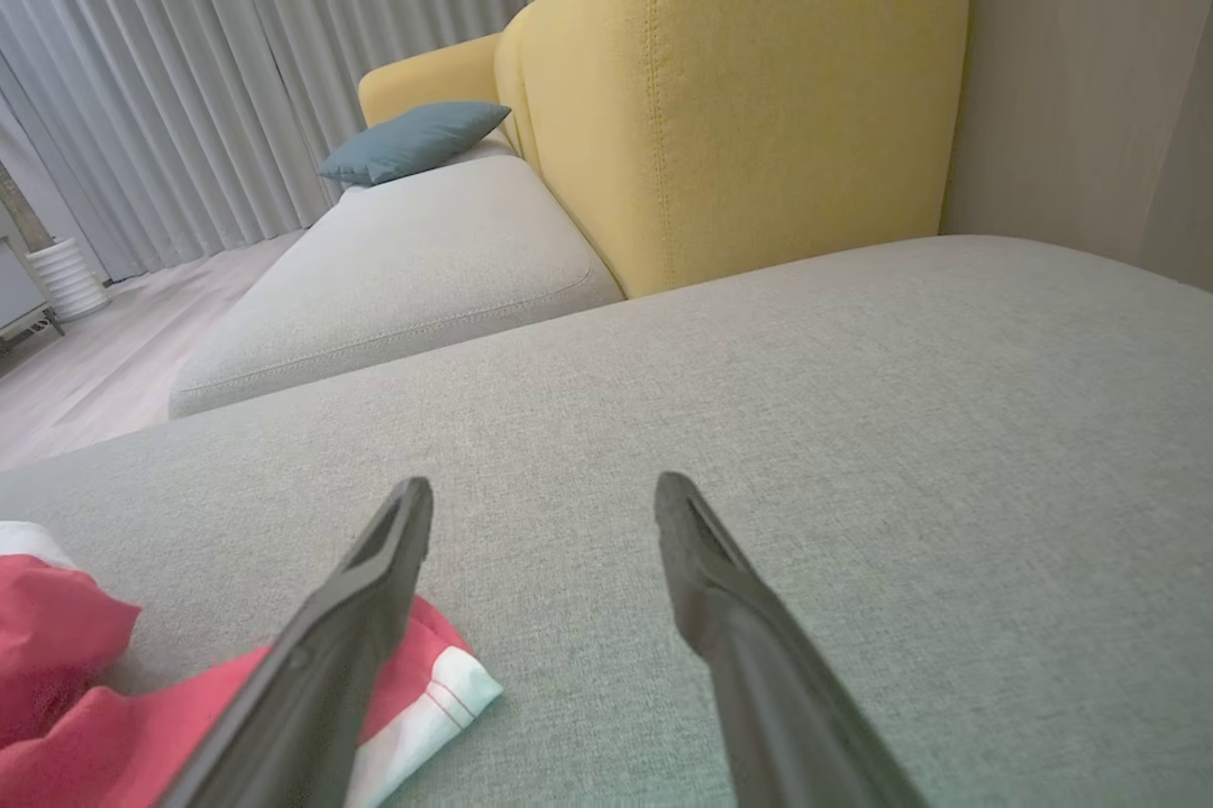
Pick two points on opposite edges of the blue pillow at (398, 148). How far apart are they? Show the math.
Actual span ~ 54.3 cm
Edges: (331, 179), (498, 104)
Span in the image = sqrt((498 - 331)**2 + (179 - 104)**2) = 183 px
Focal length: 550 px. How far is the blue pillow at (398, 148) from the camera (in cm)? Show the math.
Depth = focal length * actual span / span in the image = 550 * 54.3 / 183 = 163.2 cm
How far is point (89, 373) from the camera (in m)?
1.968
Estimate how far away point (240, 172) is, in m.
3.278
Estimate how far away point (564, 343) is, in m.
0.378
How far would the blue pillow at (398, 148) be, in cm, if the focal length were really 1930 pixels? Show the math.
Depth = focal length * actual span / span in the image = 1930 * 54.3 / 183 = 572.7 cm
